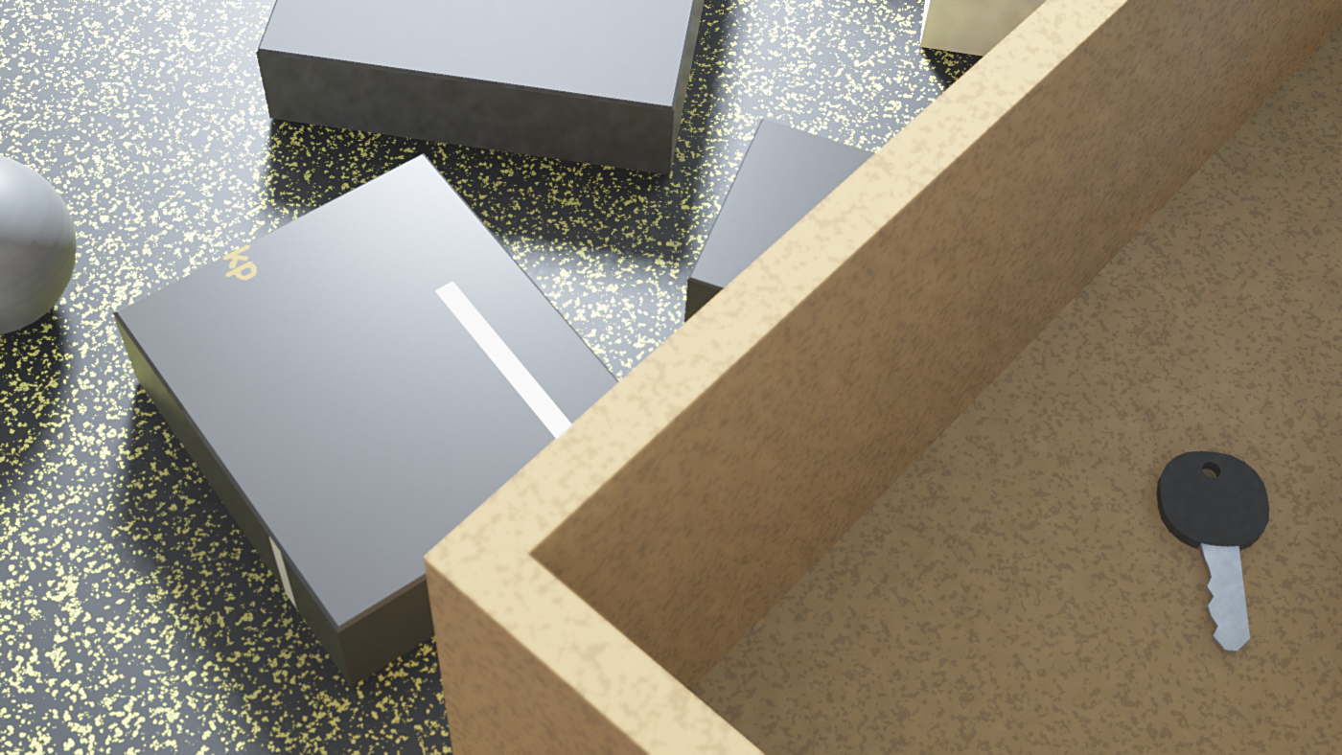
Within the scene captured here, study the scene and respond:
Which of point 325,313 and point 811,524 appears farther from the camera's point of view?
point 325,313

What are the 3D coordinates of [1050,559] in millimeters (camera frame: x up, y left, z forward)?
(-38, -80, 384)

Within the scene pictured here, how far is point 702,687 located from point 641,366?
0.387 feet

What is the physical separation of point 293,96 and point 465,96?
1.70 inches

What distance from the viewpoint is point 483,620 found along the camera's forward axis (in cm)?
24.7

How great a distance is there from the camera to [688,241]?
431 millimetres

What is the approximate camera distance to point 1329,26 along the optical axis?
46.5 centimetres

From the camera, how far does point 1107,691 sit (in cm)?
36.8

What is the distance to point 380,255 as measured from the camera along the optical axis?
15.43 inches

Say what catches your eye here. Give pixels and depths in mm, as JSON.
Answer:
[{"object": "box", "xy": [362, 395], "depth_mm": 372}]

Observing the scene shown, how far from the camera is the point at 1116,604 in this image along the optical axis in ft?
1.244

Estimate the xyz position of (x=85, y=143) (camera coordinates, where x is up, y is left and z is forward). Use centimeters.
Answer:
(5.7, 14.1, 44.0)

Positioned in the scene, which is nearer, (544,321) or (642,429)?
(642,429)

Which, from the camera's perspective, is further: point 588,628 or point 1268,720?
point 1268,720

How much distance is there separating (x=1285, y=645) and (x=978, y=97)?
0.148m

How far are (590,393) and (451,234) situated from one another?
0.168 feet

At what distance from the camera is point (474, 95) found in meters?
0.428

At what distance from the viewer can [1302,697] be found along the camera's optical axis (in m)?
0.369
